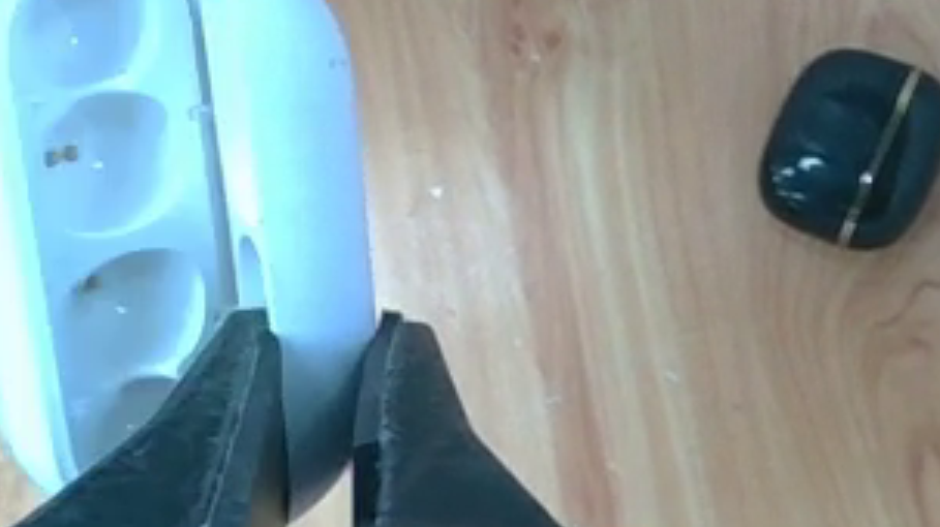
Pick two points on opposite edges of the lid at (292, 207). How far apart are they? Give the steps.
Real size ≈ 1.3 cm
Edges: (234, 218), (363, 195)
Apparent size = √((363 − 234)² + (218 − 195)²) = 131 px
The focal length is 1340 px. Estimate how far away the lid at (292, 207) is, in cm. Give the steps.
Depth = focal length × real size / apparent size = 1340 × 1.3 / 131 = 13.3 cm
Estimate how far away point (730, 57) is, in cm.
39.4
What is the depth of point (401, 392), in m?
0.116
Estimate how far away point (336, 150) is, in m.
0.132
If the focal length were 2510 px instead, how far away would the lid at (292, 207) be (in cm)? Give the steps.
Depth = focal length × real size / apparent size = 2510 × 1.3 / 131 = 24.9 cm
